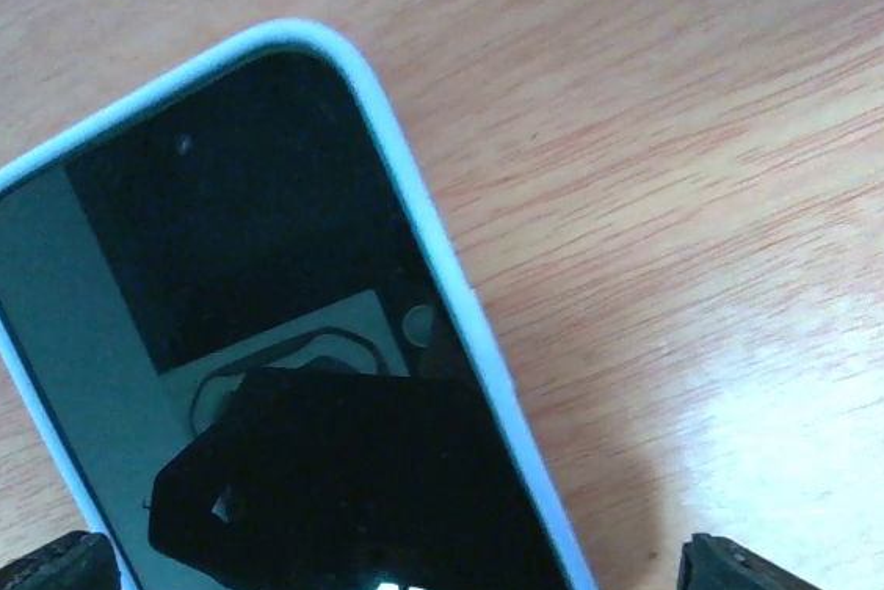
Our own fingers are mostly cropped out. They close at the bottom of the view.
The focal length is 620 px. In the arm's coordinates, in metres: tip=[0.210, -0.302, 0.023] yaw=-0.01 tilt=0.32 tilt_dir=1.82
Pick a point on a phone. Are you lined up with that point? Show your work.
Phone: pixel (229, 303)
Spot straight below the gripper: (400, 553)
Gap right in the picture ≈ -0.028 m
Gap up in the picture ≈ 0.041 m
Picture right, in the arm's axes = (cos(yaw), sin(yaw)) = (cos(-0.01), sin(-0.01)) = (1.000, -0.010)
Picture up, in the arm's axes = (-sin(yaw), cos(yaw)) = (0.010, 1.000)
Move = gap right × picture right + gap up × picture up = -0.028 × (1.000, -0.010) + 0.041 × (0.010, 1.000) = (-0.028, 0.041) m
Target = tip + move = (0.210, -0.302) + (-0.028, 0.041) = (0.182, -0.261) m
Distance to move = √((-0.028)² + 0.041²) = 0.050 m
Lined up (within 0.02 m)? 0.050 ≥ 0.02, so no
